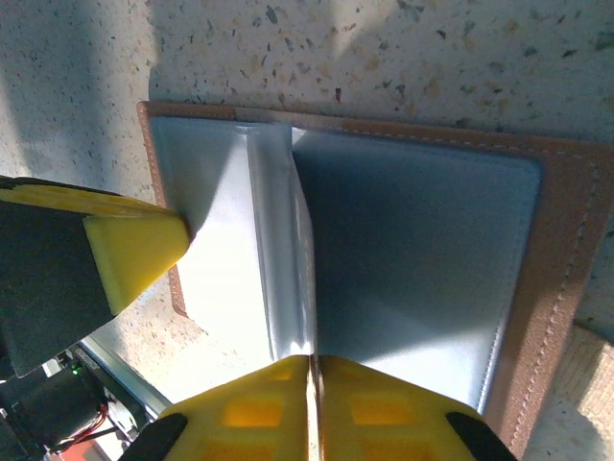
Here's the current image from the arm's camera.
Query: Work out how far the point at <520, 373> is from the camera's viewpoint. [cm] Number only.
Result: 9
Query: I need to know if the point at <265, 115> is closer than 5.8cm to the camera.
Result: No.
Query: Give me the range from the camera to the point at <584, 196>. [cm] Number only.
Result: 7
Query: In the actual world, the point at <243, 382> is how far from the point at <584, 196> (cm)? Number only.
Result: 8
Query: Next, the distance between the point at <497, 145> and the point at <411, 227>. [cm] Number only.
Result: 3
